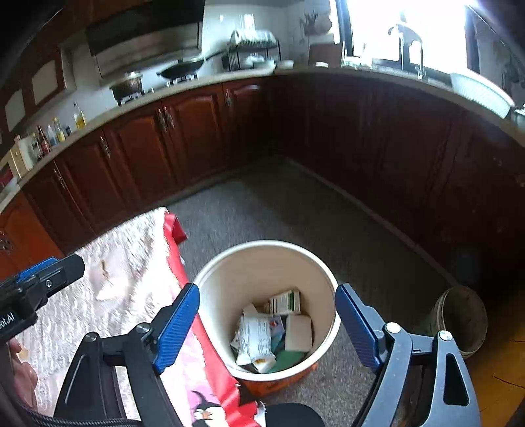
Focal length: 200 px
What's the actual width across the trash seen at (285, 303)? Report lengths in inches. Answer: 2 in
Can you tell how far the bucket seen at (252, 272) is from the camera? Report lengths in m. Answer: 0.44 m
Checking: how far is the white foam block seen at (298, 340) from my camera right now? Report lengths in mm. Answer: 398 mm
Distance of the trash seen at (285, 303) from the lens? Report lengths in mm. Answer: 451 mm
